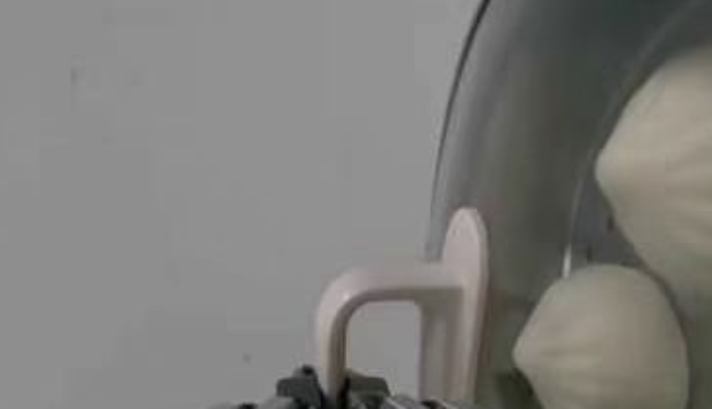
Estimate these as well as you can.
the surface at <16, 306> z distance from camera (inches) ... 19.6
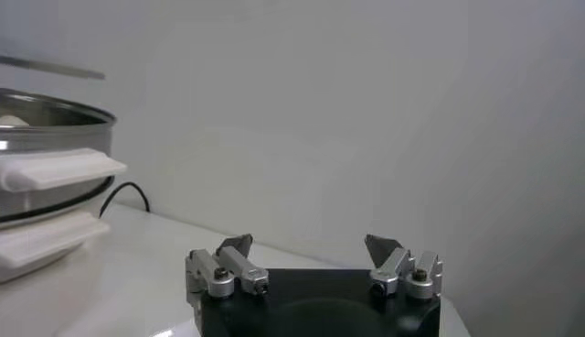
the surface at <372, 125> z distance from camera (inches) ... 20.5
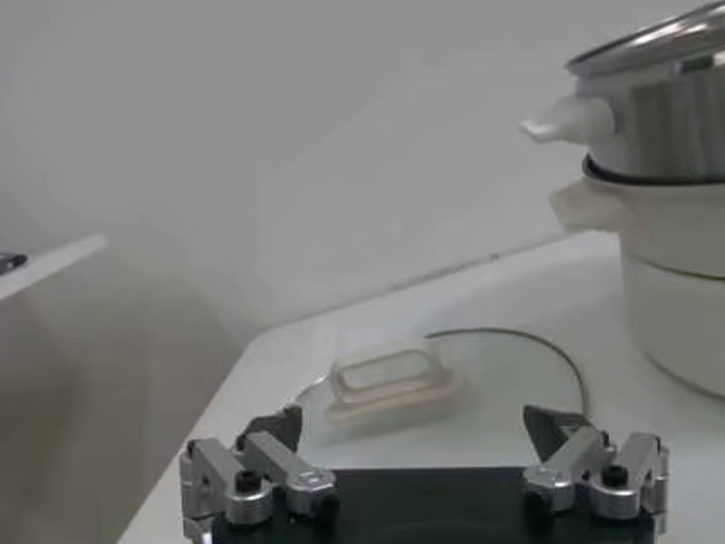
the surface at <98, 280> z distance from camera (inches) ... 32.0
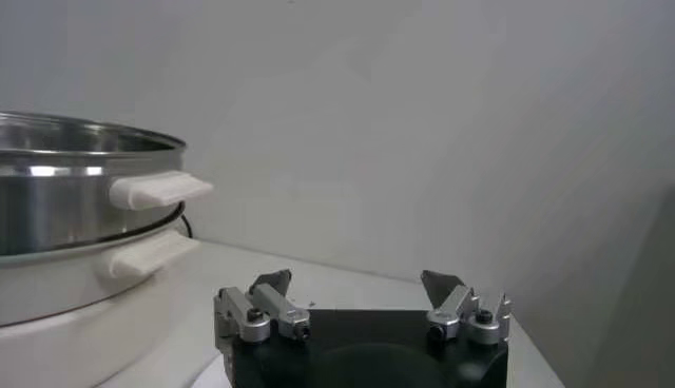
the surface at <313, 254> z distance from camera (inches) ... 26.4
